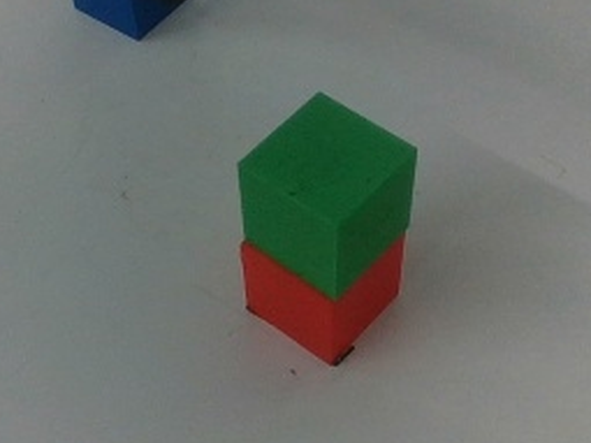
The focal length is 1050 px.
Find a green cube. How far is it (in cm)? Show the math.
Pixel: (327, 170)
Edges: (278, 262), (371, 123)
Span in the image = √((371 − 278)² + (262 − 123)²) = 167 px
Actual span ≈ 6.8 cm
Depth = focal length × actual span ÷ span in the image = 1050 × 6.8 ÷ 167 = 42.8 cm
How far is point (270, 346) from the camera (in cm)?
47.4
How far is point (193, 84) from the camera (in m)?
0.571
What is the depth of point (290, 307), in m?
0.454
